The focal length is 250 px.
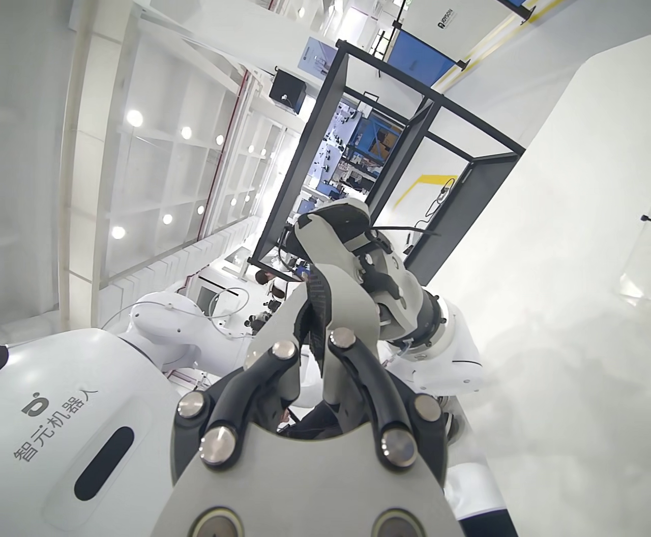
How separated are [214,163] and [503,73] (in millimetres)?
4184

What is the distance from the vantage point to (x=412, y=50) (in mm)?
2747

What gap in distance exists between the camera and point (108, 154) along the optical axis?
2274mm

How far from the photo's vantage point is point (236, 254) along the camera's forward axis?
506.4 cm

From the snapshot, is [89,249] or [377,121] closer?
[89,249]

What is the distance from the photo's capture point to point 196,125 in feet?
11.69

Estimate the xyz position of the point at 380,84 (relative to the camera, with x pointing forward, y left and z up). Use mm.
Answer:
(3396, -850, 2579)

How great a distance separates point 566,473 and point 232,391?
0.33 meters

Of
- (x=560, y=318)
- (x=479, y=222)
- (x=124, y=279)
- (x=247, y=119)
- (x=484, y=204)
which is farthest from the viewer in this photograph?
(x=247, y=119)

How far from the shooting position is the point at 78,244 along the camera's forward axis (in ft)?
7.84

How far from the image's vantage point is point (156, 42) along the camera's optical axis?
8.050 feet

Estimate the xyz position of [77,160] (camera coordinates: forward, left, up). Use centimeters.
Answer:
(218.6, 232.6, 99.5)

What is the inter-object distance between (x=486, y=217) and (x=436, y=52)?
3.27 metres

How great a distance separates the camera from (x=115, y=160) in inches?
101.60

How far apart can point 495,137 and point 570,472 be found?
2.809 ft

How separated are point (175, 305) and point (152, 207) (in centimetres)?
377.9

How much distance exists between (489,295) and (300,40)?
3.80 m

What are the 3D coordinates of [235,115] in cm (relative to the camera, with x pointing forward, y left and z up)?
(396.0, 141.2, 246.2)

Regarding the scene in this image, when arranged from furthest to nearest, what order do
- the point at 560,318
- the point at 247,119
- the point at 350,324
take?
the point at 247,119, the point at 560,318, the point at 350,324

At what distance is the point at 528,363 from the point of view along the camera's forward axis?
0.959 feet

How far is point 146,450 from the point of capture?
23.9 cm

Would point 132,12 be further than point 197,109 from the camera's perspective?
No

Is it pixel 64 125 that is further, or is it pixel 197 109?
pixel 197 109
